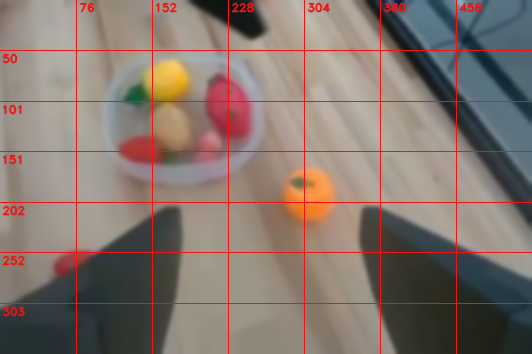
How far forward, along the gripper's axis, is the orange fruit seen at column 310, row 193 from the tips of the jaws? 11 in
